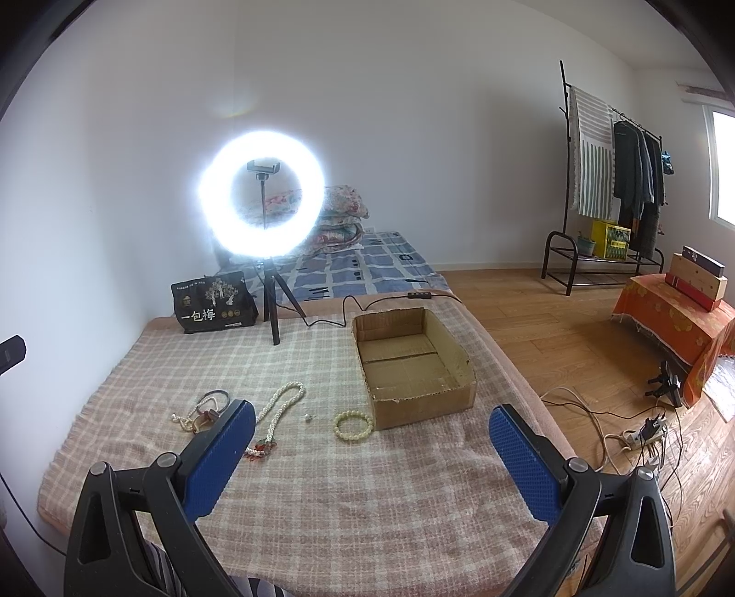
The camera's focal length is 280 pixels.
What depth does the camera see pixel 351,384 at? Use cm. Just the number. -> 50.6
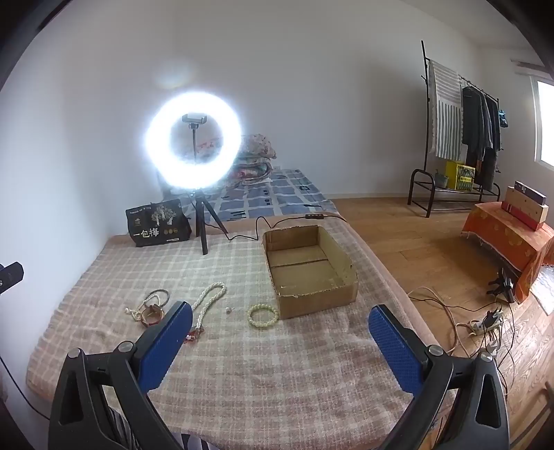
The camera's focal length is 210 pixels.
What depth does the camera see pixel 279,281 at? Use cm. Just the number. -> 49.6
